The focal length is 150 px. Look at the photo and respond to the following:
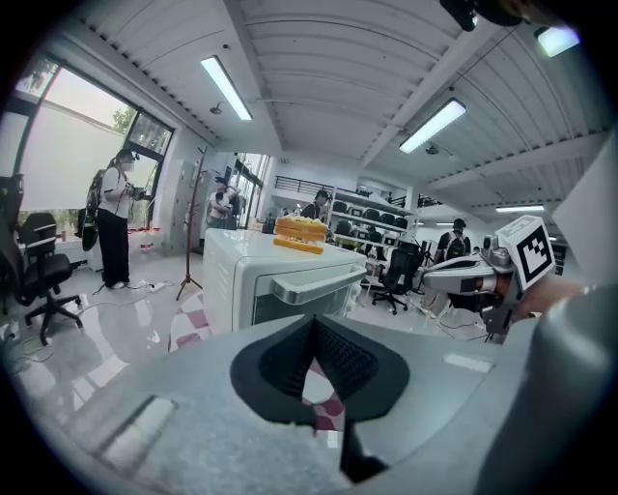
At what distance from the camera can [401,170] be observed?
2.991 m

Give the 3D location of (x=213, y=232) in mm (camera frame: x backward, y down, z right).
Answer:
(-295, -20, -222)

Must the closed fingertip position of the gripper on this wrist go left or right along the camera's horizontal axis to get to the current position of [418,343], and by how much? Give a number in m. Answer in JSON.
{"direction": "right", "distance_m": 0.041}

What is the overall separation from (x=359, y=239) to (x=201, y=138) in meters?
4.171

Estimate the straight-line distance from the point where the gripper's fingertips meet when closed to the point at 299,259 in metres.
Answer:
0.133

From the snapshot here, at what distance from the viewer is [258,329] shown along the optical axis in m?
0.077

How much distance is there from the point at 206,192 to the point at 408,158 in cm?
447.5

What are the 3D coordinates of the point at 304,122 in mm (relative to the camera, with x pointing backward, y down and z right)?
(-2181, -2127, -125)

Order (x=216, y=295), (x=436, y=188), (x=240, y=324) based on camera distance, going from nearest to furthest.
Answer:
1. (x=240, y=324)
2. (x=216, y=295)
3. (x=436, y=188)

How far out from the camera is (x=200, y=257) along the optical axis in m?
2.567

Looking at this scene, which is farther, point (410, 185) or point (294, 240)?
point (410, 185)

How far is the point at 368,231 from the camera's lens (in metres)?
2.927

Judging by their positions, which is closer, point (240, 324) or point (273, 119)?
point (240, 324)

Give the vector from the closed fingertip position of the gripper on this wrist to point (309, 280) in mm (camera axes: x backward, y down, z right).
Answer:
(-152, 20, -12)

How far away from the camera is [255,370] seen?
4.2cm

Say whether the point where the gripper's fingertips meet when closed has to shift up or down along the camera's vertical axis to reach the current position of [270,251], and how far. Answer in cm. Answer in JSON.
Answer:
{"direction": "up", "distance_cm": 3.5}

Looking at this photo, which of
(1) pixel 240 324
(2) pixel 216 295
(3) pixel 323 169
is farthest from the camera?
(3) pixel 323 169

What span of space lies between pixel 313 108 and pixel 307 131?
68.3cm

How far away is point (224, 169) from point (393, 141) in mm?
4269

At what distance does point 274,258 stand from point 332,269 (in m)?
0.153

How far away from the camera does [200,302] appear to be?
1.337 ft

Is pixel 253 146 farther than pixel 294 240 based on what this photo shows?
Yes

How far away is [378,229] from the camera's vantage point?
9.969 feet

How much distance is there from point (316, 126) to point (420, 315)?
383.4cm

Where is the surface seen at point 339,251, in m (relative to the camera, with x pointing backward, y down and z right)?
(-0.432, 0.032, 0.083)

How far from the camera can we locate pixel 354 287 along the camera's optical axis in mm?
451

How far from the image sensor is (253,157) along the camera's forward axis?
4.119m
